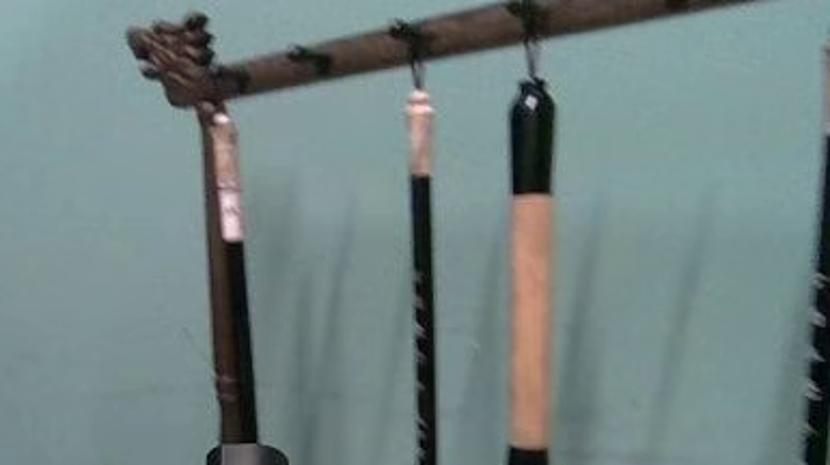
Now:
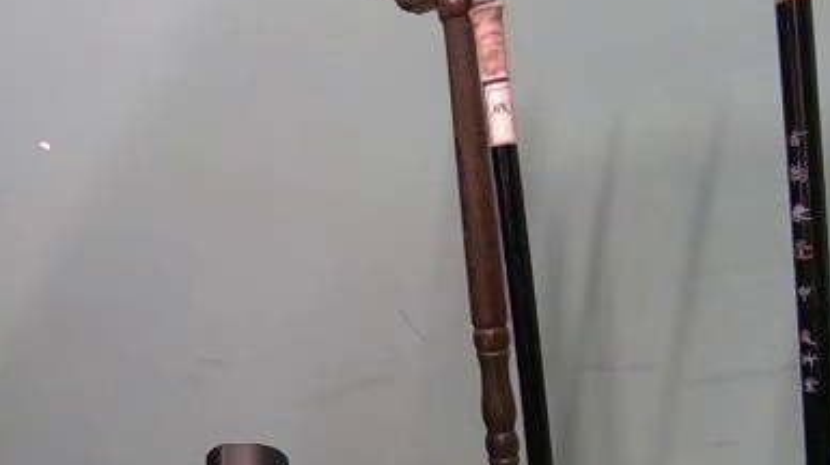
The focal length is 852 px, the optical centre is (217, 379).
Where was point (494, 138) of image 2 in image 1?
[226, 235]
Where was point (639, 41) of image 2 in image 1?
[371, 138]
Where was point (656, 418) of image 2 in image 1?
[371, 441]
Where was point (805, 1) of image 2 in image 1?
[426, 179]
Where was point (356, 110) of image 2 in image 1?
[156, 151]
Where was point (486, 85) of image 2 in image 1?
[221, 189]
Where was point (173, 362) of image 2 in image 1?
out of view
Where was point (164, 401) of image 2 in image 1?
out of view
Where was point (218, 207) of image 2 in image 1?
[35, 217]
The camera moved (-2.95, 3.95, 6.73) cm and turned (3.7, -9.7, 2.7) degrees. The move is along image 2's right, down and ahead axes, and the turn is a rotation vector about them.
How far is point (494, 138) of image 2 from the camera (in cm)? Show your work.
Same point in image 1: (226, 235)
Lens distortion: small
Without the rotation = (226, 235) rotated by (-3.7, 9.7, -2.7) degrees = (366, 286)
Disparity in y = 286 - 138 = 148 px
Pixels from centre = 286 - 379 = -93 px
Depth = (focal length × move down - pixels from centre × move ahead) / disparity = (852 × 3.95 - (-93) × 6.73) / 148 = (3365.4 - (-625.89)) / 148 = 3991.29 / 148 = 27.0 cm
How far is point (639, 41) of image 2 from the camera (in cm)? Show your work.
Same point in image 1: (371, 138)
Lens distortion: small
Without the rotation = (371, 138) rotated by (-3.7, 9.7, -2.7) degrees = (511, 177)
Disparity in y = 177 - 41 = 136 px
Pixels from centre = 177 - 379 = -202 px
Depth = (focal length × move down - pixels from centre × move ahead) / disparity = (852 × 3.95 - (-202) × 6.73) / 136 = (3365.4 - (-1359.46)) / 136 = 4724.86 / 136 = 34.7 cm
